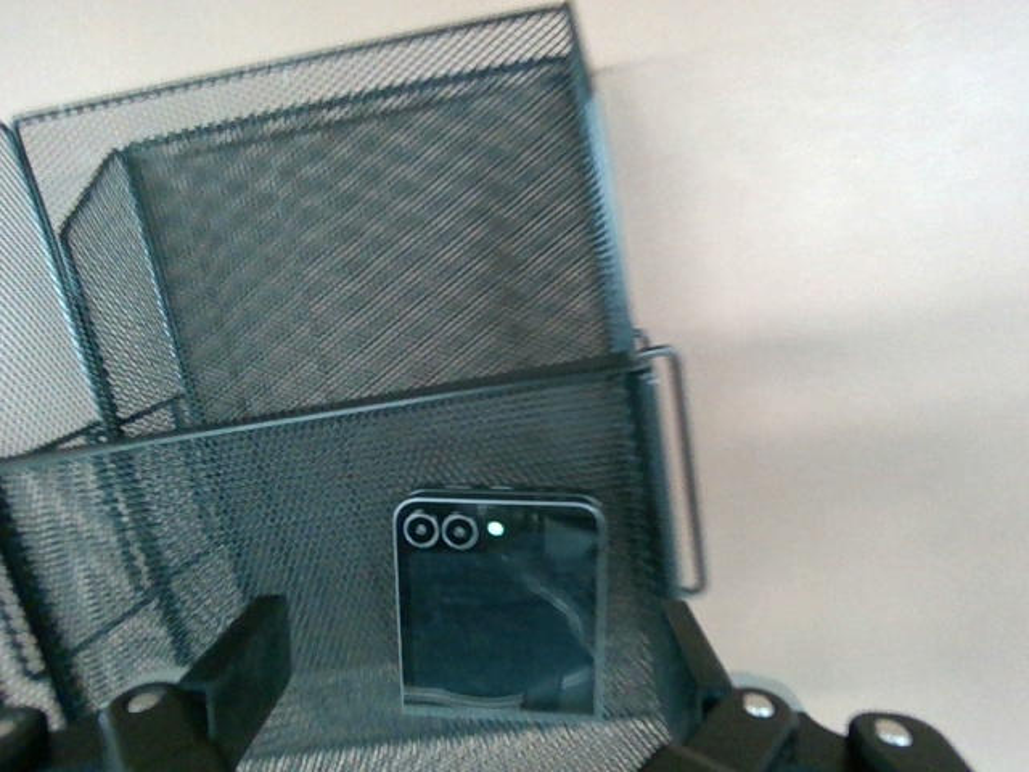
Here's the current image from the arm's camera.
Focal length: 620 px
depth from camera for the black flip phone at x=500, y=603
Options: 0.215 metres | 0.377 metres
0.215 metres
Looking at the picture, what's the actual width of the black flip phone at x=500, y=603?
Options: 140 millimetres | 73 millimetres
73 millimetres
